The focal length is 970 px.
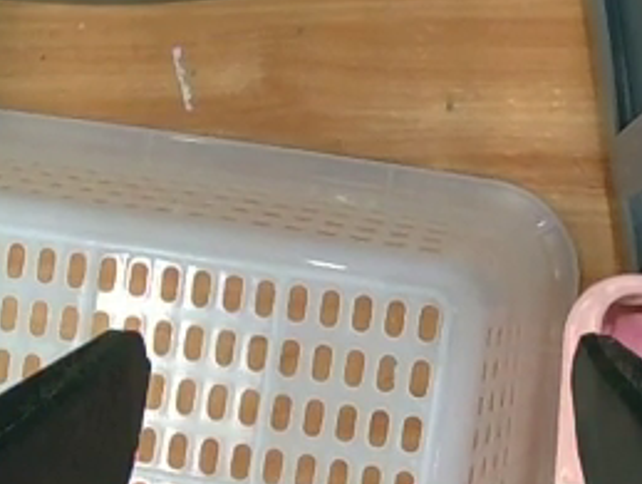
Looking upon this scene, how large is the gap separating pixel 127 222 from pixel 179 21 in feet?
0.432

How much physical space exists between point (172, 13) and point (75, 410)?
29.7 centimetres

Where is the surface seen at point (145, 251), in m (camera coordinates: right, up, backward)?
(-0.051, -0.003, -0.288)

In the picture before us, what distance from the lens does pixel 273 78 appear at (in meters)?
0.388

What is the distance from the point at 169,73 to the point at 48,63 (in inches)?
2.01

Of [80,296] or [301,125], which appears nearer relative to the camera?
[80,296]

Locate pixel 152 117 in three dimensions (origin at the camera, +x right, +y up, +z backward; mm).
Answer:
(-67, 50, -394)

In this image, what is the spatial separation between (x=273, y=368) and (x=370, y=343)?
29mm

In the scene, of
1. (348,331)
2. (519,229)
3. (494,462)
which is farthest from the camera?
(519,229)

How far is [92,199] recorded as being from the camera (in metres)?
0.301

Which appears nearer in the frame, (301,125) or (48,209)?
(48,209)

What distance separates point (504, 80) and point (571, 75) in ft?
0.086

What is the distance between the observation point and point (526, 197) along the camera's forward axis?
37.0 centimetres

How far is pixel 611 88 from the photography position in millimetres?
349

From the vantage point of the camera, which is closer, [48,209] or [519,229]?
[48,209]

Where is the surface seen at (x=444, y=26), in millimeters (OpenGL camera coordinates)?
(49, 85, -378)

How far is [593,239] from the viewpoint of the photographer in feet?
1.203

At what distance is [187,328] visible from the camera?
0.933 ft

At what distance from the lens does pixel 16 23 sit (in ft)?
1.326

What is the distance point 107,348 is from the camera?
139 millimetres

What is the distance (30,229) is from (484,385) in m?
0.143

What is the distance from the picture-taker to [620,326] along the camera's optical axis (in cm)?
33.0

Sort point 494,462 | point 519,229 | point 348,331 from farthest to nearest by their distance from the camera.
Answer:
point 519,229 → point 494,462 → point 348,331
